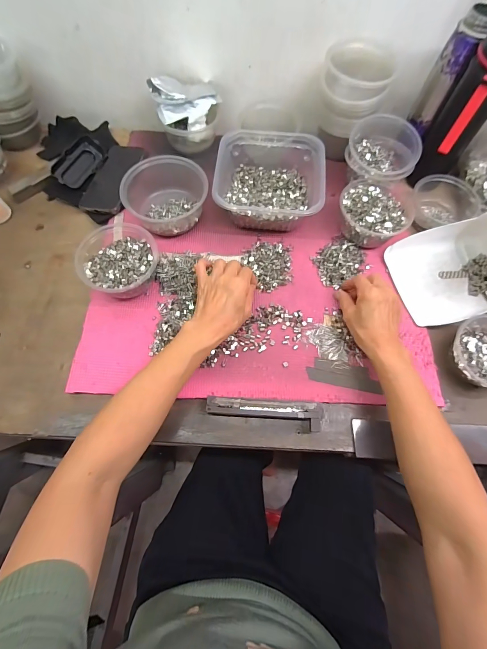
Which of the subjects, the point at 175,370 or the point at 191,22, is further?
the point at 191,22

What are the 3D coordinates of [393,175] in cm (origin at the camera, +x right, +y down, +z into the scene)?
(25.9, -25.7, 53.7)

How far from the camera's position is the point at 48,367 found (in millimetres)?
450

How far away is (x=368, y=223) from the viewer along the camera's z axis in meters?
0.49

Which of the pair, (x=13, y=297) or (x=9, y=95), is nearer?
(x=13, y=297)

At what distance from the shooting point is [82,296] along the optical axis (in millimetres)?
490

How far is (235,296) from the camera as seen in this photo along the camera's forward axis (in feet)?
1.37

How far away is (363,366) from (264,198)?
0.33 metres

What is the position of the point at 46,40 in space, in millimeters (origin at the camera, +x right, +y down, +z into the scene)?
(-332, -480, 522)

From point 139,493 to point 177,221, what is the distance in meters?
0.83

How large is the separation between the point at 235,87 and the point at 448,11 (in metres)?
0.35

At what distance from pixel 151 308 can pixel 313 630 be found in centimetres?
48.5

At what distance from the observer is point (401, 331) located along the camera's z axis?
0.47m

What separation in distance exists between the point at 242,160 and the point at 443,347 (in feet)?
1.50

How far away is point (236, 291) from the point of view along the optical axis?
419 millimetres

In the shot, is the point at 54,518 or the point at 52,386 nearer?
the point at 54,518

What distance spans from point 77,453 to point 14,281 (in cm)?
34.6

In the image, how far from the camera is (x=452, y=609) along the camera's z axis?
0.896 feet

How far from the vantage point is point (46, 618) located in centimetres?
21.0

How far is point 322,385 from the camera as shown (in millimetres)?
443

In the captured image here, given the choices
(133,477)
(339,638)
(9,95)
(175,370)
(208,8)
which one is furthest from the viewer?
(133,477)

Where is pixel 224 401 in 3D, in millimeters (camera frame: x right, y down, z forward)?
(-25, 103, 413)

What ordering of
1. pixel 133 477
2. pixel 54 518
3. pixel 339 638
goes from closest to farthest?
pixel 54 518 → pixel 339 638 → pixel 133 477
